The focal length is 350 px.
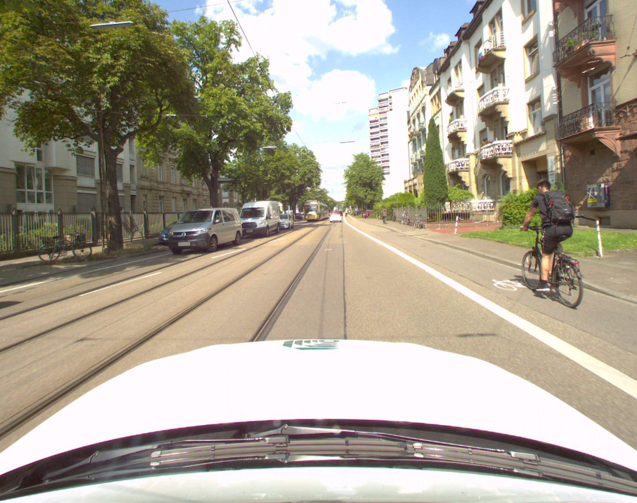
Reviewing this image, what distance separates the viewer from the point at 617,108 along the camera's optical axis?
1400 cm

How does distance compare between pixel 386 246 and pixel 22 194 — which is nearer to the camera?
pixel 386 246

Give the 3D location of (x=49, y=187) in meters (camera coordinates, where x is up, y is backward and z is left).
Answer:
(4.76, -24.83, 20.27)

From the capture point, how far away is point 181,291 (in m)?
7.12

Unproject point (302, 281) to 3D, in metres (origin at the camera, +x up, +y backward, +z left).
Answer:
(-0.61, -7.61, 0.36)

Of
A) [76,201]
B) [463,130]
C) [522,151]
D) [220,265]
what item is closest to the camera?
[220,265]

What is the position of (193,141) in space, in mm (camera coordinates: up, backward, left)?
(7481, -22679, 8632)

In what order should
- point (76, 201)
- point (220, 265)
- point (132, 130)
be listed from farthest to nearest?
1. point (76, 201)
2. point (132, 130)
3. point (220, 265)

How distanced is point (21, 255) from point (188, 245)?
809cm

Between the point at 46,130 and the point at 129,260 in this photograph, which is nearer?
the point at 129,260

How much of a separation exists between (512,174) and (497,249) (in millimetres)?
13778

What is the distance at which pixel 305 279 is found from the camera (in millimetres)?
7872

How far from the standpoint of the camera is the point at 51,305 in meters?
6.38

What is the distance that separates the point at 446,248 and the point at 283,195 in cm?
5076

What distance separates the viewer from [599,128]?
14.1m

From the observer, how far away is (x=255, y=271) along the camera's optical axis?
30.2 feet

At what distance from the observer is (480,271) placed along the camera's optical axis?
8460mm

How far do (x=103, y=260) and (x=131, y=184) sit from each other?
21955 mm

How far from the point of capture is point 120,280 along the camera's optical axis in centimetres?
869

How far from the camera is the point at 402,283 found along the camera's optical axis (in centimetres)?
730

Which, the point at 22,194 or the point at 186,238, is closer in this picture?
the point at 186,238

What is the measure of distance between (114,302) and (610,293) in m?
8.83

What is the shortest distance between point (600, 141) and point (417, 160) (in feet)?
113
